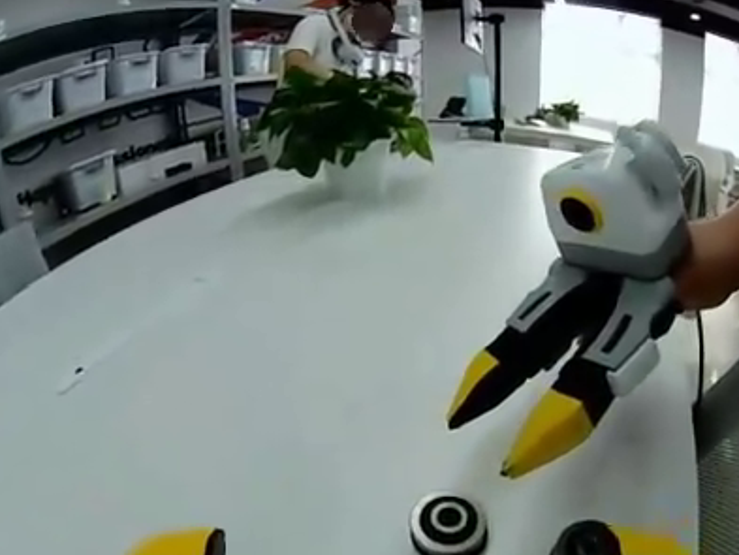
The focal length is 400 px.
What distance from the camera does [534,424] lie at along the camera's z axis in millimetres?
166

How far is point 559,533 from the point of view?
0.174 meters

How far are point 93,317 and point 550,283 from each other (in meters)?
0.592

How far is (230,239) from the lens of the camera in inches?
27.30

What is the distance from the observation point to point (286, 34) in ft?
9.979

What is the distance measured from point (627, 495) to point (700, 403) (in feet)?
0.417

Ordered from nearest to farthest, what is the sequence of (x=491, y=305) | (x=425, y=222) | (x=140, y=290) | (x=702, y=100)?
(x=491, y=305), (x=140, y=290), (x=425, y=222), (x=702, y=100)

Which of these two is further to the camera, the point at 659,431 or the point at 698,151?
the point at 698,151

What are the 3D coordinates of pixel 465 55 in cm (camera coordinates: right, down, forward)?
(117.1, -313.8, 481.9)

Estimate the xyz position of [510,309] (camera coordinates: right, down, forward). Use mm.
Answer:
(148, 31, 400)

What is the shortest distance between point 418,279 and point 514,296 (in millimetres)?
117

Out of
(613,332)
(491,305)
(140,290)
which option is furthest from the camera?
(140,290)

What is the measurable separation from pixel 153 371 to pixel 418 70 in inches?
188.12

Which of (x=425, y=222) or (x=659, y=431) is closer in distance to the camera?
(x=659, y=431)

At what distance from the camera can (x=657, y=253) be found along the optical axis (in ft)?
0.537

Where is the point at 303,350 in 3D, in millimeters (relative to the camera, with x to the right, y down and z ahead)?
(-62, 66, 364)

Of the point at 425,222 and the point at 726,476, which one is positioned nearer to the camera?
the point at 726,476

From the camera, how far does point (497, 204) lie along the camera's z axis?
30.23 inches

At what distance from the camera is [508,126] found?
316.3cm

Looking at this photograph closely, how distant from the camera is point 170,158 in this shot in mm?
2232

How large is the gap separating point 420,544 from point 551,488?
9.6cm

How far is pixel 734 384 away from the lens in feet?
0.693

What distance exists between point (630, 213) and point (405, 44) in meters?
4.887
